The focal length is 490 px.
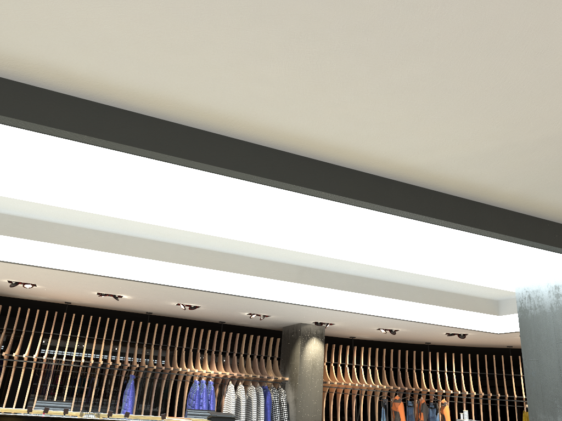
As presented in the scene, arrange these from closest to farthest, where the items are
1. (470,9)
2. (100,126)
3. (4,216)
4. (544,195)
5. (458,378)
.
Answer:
1. (470,9)
2. (100,126)
3. (544,195)
4. (4,216)
5. (458,378)

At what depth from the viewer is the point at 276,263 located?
6.32 m

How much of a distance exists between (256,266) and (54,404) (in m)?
3.65

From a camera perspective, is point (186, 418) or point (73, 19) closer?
point (73, 19)

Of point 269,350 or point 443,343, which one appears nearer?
point 269,350

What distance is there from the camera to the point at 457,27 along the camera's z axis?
2214mm

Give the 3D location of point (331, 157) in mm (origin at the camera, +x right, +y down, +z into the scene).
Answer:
(361, -321, 3500)

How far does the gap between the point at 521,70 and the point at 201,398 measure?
386 inches

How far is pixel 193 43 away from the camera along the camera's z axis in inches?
96.4

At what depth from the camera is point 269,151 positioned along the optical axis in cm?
341

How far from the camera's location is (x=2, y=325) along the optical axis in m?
15.7

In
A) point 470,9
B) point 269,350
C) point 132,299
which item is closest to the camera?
point 470,9

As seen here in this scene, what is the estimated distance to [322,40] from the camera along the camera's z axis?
92.9 inches

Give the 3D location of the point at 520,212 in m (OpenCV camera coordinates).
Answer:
(2.07, 0.09, 4.22)

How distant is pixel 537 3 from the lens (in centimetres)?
205

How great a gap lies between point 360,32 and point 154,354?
56.8 feet

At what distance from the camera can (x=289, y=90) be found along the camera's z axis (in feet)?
9.07

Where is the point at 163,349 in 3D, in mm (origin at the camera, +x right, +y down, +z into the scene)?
(-4307, 5396, 17802)

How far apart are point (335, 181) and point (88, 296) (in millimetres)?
8102

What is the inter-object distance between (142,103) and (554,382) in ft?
15.7

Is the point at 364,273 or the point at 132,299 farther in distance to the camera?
the point at 132,299

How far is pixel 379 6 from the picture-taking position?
83.9 inches

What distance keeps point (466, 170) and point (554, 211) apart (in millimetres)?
1184
